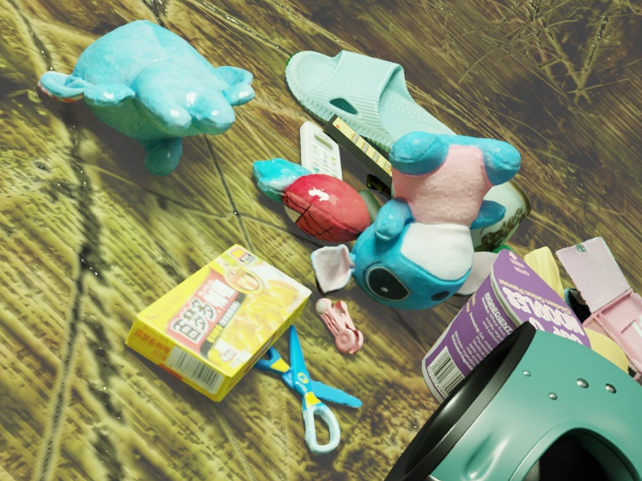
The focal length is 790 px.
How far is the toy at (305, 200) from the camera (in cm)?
77.9
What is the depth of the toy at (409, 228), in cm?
74.0
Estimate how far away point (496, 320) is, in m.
0.676
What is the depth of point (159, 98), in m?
0.607
